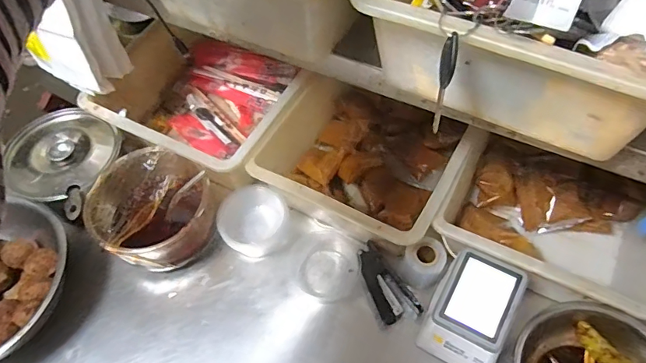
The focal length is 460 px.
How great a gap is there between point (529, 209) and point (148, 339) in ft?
1.909

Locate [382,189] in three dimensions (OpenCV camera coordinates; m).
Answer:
(0.094, 0.013, 0.730)

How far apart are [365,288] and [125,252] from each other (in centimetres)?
33.3

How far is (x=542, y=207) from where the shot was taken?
664mm

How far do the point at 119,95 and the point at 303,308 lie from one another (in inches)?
19.45

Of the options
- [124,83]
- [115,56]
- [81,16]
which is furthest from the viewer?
[124,83]

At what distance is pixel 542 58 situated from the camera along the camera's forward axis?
33.9 cm

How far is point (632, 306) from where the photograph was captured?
0.531m

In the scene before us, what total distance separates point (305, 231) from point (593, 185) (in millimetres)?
434

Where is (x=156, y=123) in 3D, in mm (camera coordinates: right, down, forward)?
(-310, -108, 855)

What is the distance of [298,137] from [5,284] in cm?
49.9

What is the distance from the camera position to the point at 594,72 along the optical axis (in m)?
0.323

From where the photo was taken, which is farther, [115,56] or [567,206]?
[115,56]

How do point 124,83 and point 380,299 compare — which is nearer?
point 380,299

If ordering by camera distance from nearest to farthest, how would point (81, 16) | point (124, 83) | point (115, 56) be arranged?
point (81, 16) → point (115, 56) → point (124, 83)

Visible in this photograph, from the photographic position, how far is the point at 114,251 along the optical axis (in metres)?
0.613

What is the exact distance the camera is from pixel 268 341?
2.093ft

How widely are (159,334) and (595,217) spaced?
2.140 ft

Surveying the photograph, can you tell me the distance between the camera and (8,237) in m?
0.703

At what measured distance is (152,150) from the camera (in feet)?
2.340

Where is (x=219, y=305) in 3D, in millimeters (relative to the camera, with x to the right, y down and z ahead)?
(-152, 182, 674)

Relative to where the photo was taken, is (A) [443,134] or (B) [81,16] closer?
(B) [81,16]

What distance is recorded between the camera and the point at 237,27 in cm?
52.5
